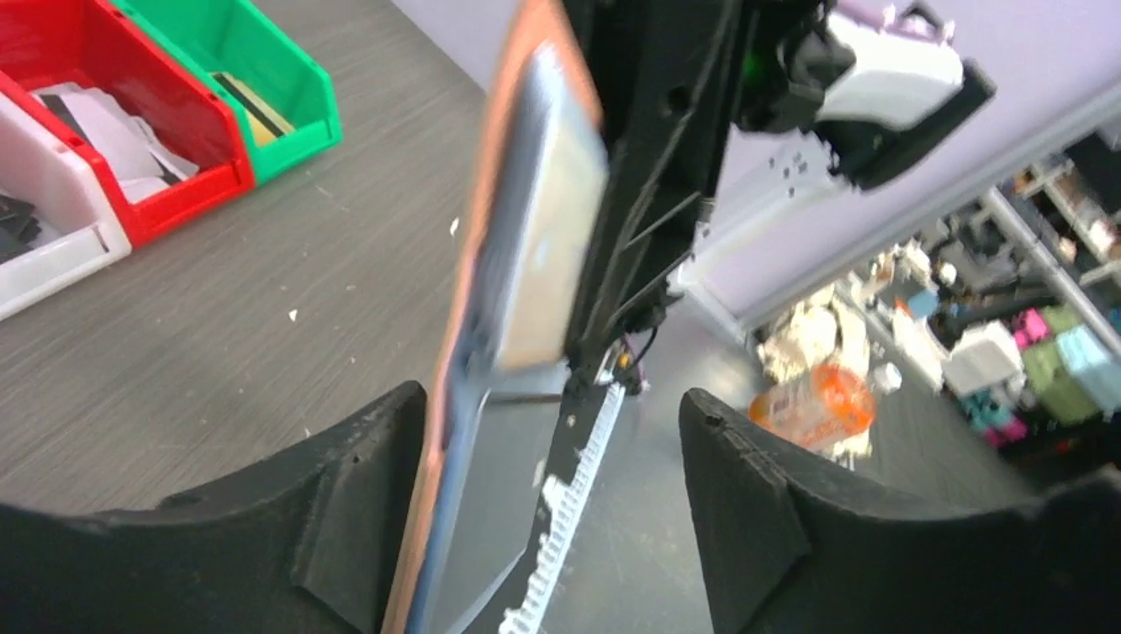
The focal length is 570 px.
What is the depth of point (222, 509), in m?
0.06
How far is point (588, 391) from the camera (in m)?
0.66
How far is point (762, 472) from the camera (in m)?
0.09
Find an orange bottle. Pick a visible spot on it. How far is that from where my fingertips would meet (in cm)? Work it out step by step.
Where the fingertips would meet: pixel (550, 389), depth ≈ 14.9 cm
Orange bottle: pixel (814, 410), depth ≈ 75.4 cm
Forward = object depth - fingertip depth = 75.4 - 14.9 = 60.5 cm
Right of the fingertips ≈ 34.0 cm
Down from the fingertips ≈ 10.1 cm
Straight-line distance = √(forward² + right² + down²) = √(60.5² + 34.0² + 10.1²) = 70.1 cm
